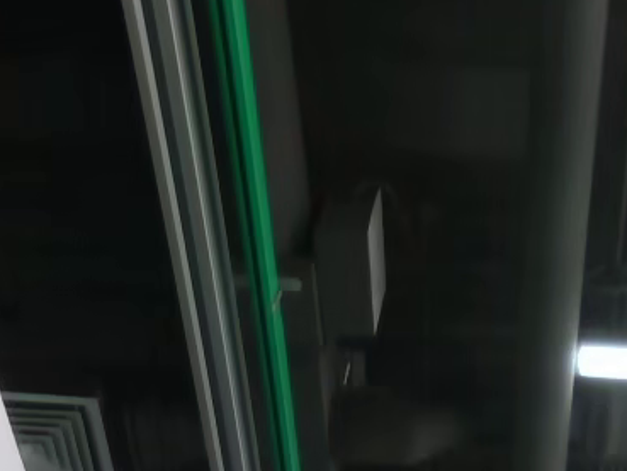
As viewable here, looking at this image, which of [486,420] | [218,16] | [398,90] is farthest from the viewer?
[486,420]

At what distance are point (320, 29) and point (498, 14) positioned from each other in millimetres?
420

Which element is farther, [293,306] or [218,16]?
[293,306]

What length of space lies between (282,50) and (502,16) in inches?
20.23

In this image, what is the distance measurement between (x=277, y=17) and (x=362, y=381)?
1.218 metres

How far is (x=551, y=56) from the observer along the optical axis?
239.9 cm

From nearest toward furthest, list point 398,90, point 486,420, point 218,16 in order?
point 218,16
point 398,90
point 486,420

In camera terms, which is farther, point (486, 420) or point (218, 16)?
point (486, 420)

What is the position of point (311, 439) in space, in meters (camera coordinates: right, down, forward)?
(-0.005, 0.595, 3.028)

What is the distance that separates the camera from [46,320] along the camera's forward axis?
9.603 ft

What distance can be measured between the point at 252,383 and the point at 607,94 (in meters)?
1.160

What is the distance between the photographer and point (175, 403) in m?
3.040

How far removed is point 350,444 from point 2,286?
1.104m

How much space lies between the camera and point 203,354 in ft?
8.377

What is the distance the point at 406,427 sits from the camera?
10.085ft

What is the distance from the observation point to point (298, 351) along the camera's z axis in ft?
9.099

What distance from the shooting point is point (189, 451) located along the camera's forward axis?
315.3cm

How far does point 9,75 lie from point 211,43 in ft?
2.131

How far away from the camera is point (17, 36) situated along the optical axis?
95.34 inches

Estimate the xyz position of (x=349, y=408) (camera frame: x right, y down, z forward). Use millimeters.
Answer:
(107, 518, 3097)

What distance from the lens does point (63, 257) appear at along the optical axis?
2.792 m

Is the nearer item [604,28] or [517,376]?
[604,28]

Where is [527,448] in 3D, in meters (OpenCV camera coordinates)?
(0.637, 0.633, 3.090)
